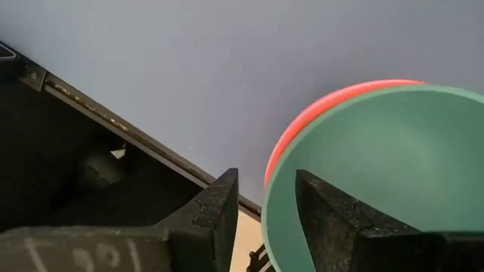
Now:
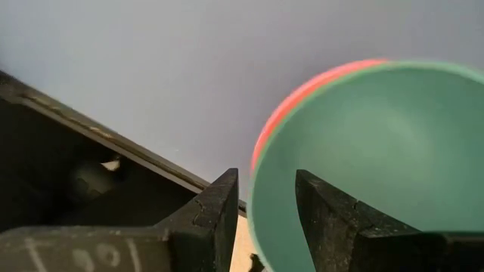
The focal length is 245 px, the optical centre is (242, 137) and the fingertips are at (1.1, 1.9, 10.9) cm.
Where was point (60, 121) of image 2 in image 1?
[82, 111]
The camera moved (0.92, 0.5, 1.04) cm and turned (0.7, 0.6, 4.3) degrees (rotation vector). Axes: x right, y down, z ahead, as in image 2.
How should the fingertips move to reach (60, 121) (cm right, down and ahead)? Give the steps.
Match in image 1: (82, 111)
Lens distortion: small
Corrected for the turn = (82, 111) rotated by (-0.7, -0.6, -4.3) degrees = (77, 126)
Parallax in x = 77 - 60 = 17 px
Pixels from centre = 77 - 242 = -165 px
Depth = (focal length * move right - pixels from centre * move ahead) / parallax = (245 * 0.92 - (-165) * 1.04) / 17 = (225.4 - (-171.6)) / 17 = 397 / 17 = 23.4 cm
Right of the camera ~ -17.7 cm
Down from the camera ~ -1.5 cm
Offset = (right, down, depth) - fingertips = (-17.7, -1.5, 23.4) - (1.1, 1.9, 10.9) = (-18.8, -3.4, 12.5) cm
Would closing now pinch that exact spot? no
